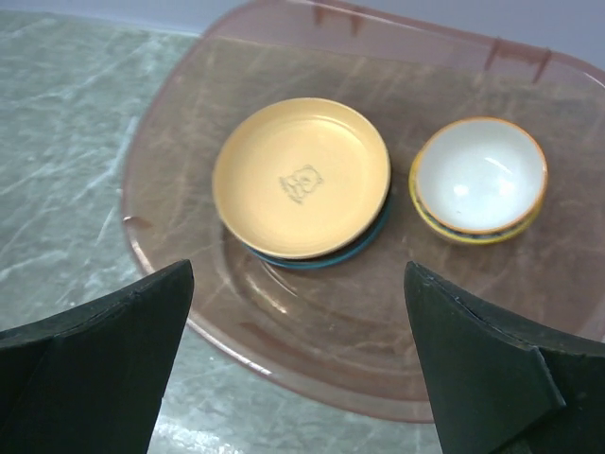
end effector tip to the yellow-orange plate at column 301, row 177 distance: 299 millimetres
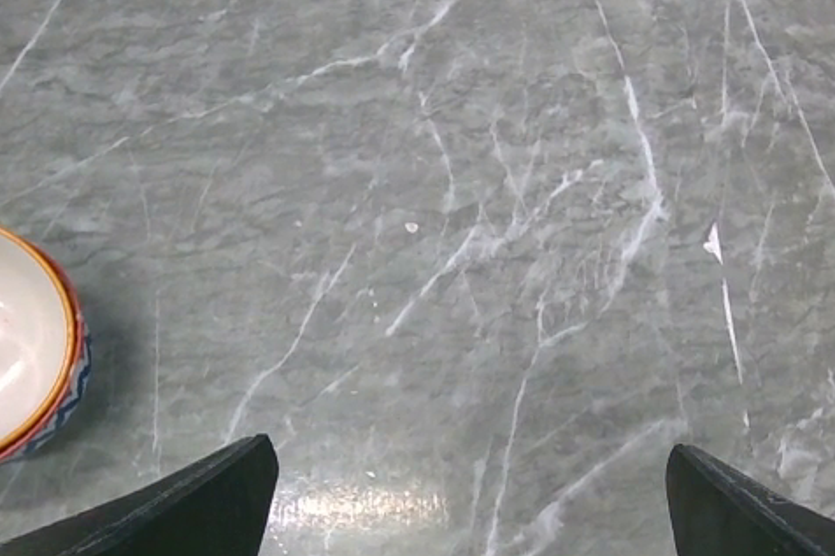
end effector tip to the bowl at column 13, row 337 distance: 281 millimetres
